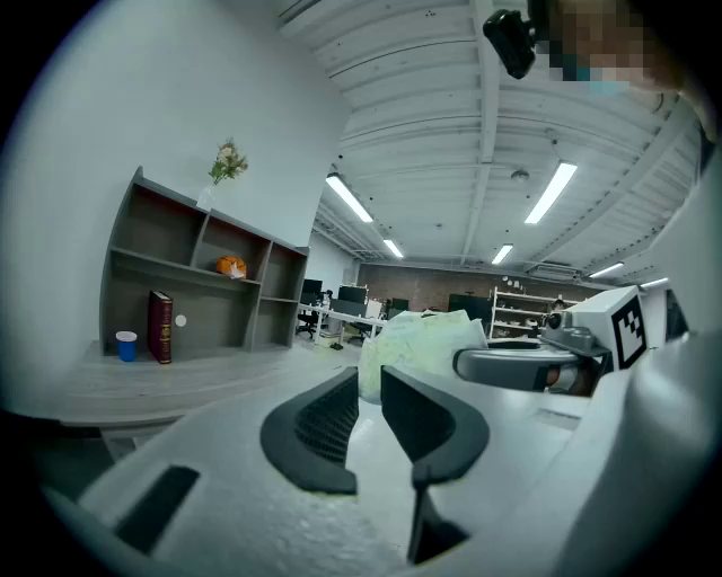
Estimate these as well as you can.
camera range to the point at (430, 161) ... 6 feet
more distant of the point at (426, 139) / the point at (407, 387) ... the point at (426, 139)
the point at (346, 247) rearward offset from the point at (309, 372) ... 14 feet
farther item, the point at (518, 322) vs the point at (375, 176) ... the point at (518, 322)
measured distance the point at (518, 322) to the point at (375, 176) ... 17 feet
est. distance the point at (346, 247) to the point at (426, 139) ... 12 feet
